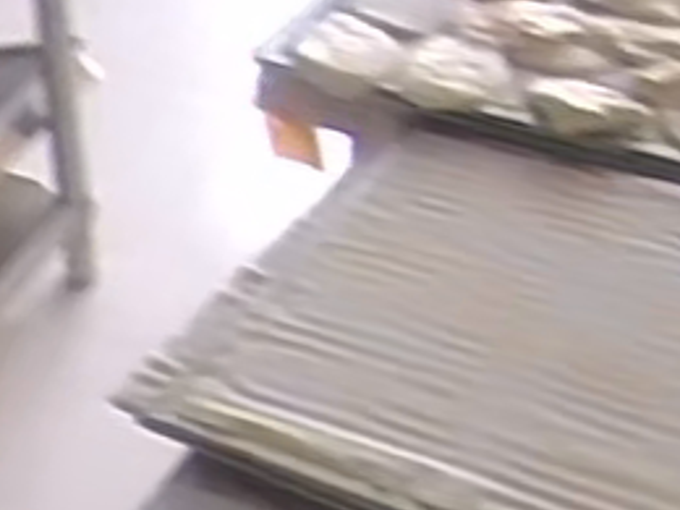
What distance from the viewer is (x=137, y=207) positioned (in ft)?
8.057

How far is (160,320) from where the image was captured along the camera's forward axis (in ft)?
8.104

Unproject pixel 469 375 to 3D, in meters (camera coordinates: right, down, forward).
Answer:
(0.083, 0.078, 1.076)

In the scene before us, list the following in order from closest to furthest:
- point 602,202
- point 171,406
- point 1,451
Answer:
point 171,406
point 602,202
point 1,451

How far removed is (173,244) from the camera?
8.148 feet

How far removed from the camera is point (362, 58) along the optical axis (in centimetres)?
135.8

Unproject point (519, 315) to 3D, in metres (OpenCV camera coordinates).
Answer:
(0.121, 0.041, 1.128)

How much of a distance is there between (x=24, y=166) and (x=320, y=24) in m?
0.991

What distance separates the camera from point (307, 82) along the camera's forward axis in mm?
1384

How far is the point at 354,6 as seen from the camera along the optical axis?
1421mm

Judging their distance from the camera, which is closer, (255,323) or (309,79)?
(255,323)

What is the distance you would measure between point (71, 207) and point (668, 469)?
147.2cm

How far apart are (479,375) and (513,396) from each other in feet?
0.092

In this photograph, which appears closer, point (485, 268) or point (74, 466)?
point (485, 268)

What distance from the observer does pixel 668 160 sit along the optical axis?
124.3cm

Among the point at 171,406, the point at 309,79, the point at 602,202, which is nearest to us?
the point at 171,406

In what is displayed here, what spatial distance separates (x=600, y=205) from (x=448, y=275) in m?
0.136

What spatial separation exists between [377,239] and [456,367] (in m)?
0.156

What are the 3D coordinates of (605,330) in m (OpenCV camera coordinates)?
(0.176, 0.051, 1.116)

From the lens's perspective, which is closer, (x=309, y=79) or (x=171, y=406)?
(x=171, y=406)

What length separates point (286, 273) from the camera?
1.175 meters

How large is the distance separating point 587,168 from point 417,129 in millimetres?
140

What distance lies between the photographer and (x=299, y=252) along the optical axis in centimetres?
119.5
